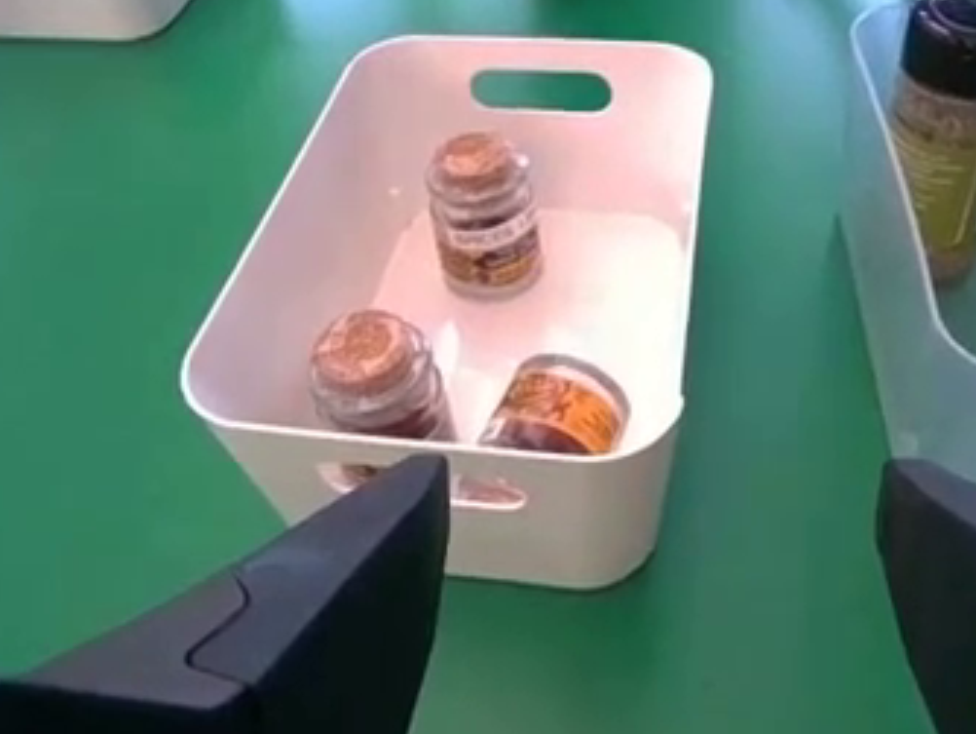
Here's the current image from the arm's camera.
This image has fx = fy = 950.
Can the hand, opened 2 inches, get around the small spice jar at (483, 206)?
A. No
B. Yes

B.

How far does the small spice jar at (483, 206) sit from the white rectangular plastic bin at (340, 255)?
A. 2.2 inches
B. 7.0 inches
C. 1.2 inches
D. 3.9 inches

A.

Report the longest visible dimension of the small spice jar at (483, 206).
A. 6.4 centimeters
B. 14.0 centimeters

A.

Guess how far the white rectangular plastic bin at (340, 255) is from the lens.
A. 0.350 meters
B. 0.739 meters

A.

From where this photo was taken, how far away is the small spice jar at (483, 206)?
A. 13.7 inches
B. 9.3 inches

A.

